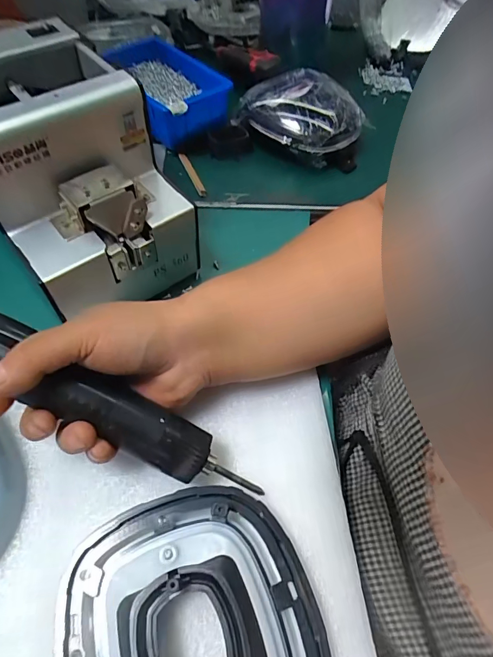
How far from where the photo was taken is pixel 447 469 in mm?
205

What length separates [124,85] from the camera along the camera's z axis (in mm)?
268

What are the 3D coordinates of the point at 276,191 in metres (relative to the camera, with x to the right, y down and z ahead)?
(0.035, -0.160, 0.470)

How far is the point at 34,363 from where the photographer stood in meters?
0.206

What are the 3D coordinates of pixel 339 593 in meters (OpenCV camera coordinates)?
(0.055, 0.157, 0.238)

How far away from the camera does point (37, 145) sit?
25.1 cm

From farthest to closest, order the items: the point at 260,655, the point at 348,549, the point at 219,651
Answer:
the point at 348,549
the point at 219,651
the point at 260,655

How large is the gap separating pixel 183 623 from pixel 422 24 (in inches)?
29.35

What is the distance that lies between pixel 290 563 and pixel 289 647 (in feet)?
0.125

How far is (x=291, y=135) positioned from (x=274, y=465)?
35.5cm

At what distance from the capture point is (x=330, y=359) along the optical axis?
296 millimetres

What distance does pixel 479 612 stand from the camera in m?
0.184

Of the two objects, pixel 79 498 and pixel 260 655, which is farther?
pixel 79 498

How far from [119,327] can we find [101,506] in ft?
0.389

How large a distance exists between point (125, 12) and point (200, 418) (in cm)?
59.2

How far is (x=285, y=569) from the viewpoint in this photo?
0.230m

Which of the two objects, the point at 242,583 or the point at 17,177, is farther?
the point at 17,177

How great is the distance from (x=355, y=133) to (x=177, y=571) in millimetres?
454

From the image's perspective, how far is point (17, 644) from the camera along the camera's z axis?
21.6 cm

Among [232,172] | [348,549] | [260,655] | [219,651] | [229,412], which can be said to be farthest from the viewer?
[232,172]

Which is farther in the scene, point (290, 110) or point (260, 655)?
point (290, 110)

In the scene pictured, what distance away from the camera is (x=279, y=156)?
0.455m

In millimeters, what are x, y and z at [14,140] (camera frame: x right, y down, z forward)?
(-140, -113, 242)
